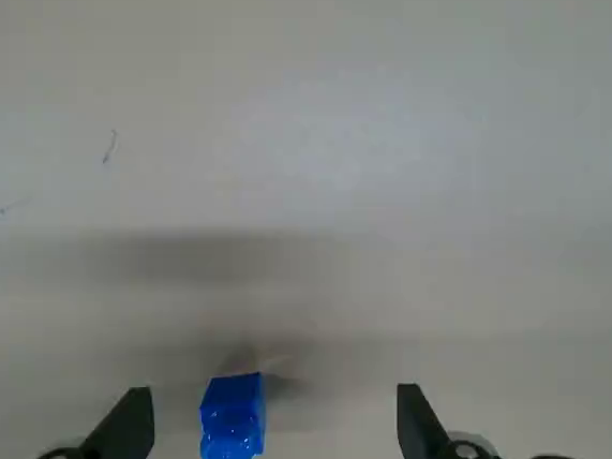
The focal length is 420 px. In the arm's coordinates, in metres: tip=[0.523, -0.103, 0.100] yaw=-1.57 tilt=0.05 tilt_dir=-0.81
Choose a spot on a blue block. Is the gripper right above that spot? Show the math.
Blue block: pixel (232, 406)
Going straight down, the gripper lands at: (282, 321)
Offset right in the image ≈ -0.026 m
Offset up in the image ≈ -0.033 m
Image right, in the arm's axes = (cos(yaw), sin(yaw)) = (cos(-1.57), sin(-1.57)) = (0.001, -1.000)
Image up, in the arm's axes = (-sin(yaw), cos(yaw)) = (1.000, 0.001)
Move = offset right * image right + offset up * image up = -0.026 * (0.001, -1.000) + (-0.033) * (1.000, 0.001) = (-0.033, 0.026) m
Target = tip + move = (0.523, -0.103) + (-0.033, 0.026) = (0.490, -0.077) m
Length of the move = sqrt((-0.033)^2 + 0.026^2) = 0.042 m
Lined up (within 0.02 m)? 0.042 >= 0.02, so no
